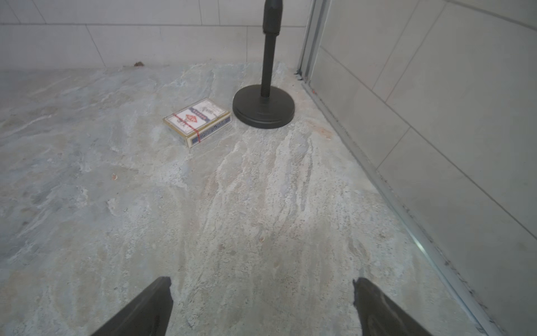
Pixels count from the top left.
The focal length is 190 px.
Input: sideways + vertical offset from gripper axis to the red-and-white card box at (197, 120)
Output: left by 10 centimetres, up by 3 centimetres
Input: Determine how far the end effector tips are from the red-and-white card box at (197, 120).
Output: roughly 26 centimetres
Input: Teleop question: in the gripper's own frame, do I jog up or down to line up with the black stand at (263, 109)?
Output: up
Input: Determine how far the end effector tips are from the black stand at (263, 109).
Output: roughly 29 centimetres
